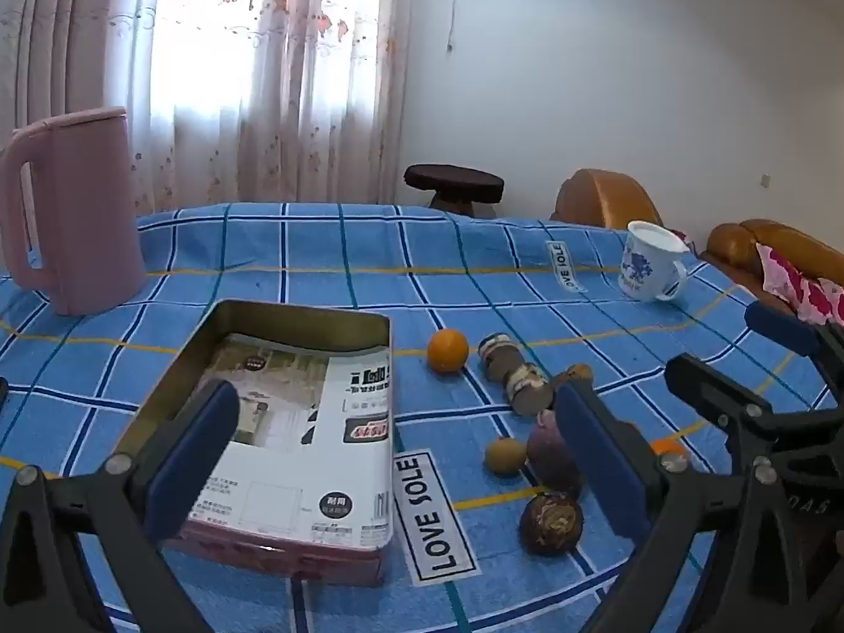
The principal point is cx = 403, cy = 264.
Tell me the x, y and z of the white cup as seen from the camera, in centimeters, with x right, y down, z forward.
(36.8, -0.1, 45.3)
